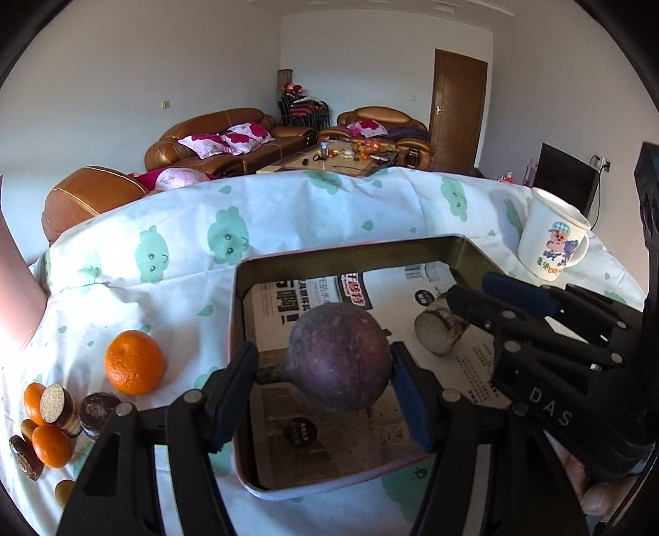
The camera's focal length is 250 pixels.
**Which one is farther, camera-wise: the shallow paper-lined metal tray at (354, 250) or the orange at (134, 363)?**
The shallow paper-lined metal tray

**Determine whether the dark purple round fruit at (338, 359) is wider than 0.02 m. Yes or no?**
Yes

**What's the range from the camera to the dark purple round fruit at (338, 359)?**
Approximately 0.088 m

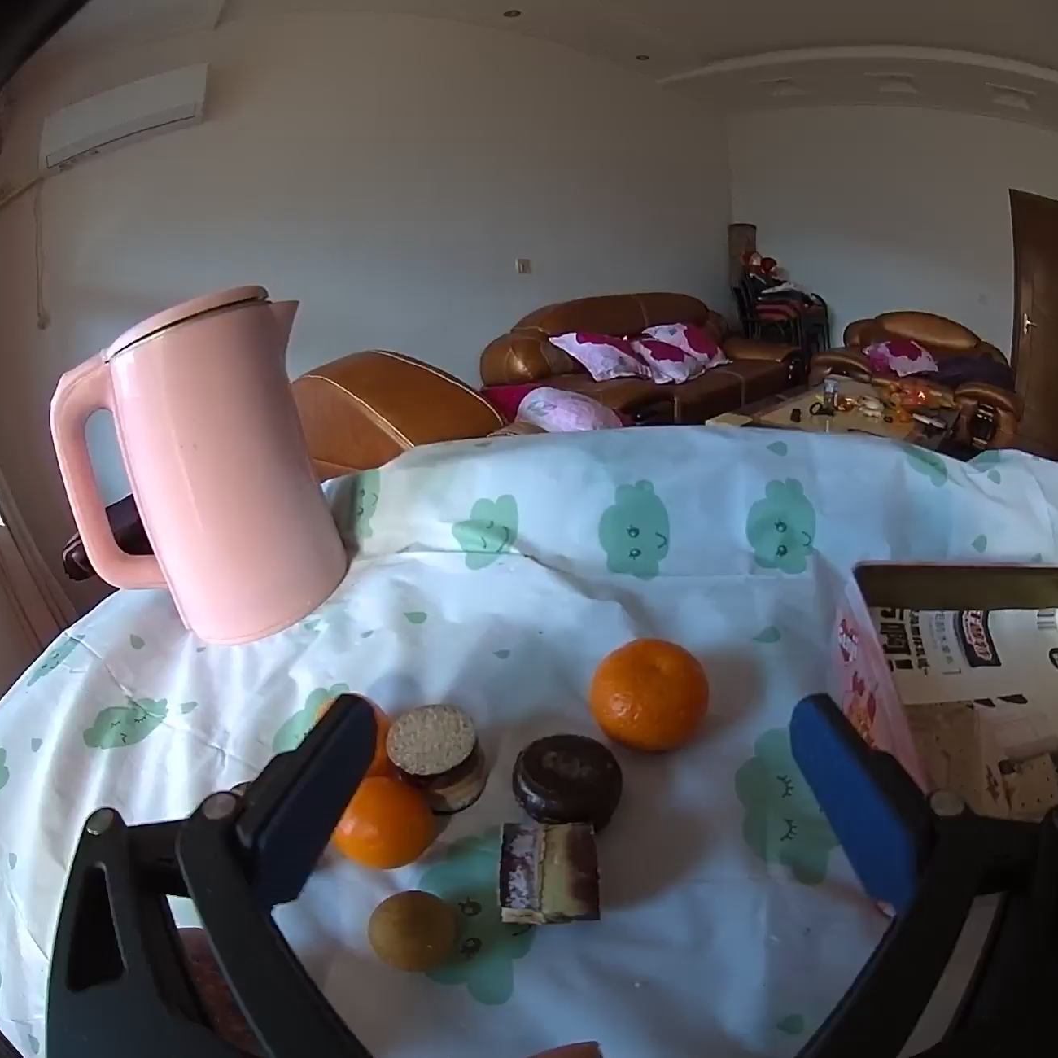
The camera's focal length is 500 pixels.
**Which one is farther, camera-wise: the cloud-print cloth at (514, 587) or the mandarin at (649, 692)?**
The cloud-print cloth

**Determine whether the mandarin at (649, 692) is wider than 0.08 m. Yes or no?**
No

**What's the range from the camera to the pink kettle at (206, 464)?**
Approximately 0.223 m

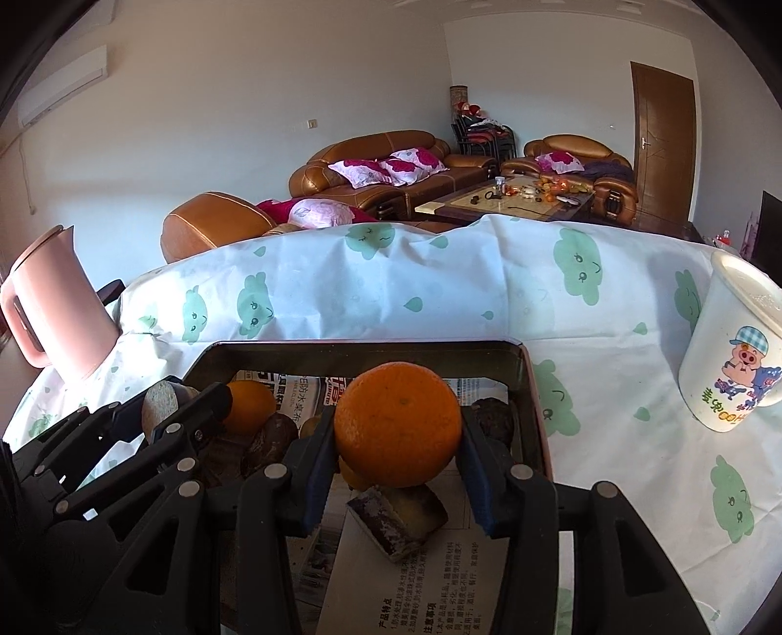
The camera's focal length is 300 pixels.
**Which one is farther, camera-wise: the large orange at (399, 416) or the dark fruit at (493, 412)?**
The dark fruit

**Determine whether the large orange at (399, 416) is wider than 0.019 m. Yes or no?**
Yes

